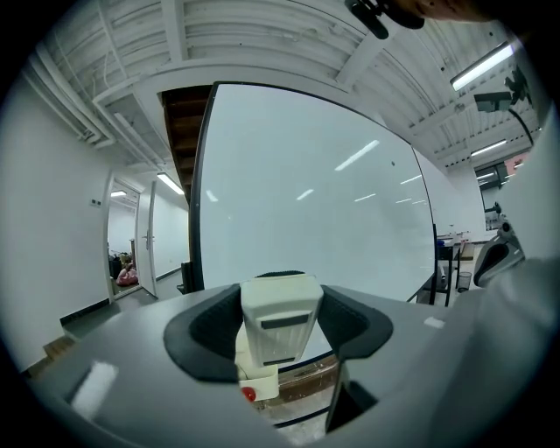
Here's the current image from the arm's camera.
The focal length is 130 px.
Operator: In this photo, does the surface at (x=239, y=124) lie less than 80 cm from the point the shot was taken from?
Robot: yes
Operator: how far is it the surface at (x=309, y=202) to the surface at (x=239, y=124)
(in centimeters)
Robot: 28.2 cm
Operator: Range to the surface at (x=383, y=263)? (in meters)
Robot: 0.368 m
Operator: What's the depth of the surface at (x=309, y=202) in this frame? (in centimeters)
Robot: 31.9 cm
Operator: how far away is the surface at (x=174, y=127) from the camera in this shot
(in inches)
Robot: 44.7 in
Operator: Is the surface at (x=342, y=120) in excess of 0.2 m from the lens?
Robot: yes
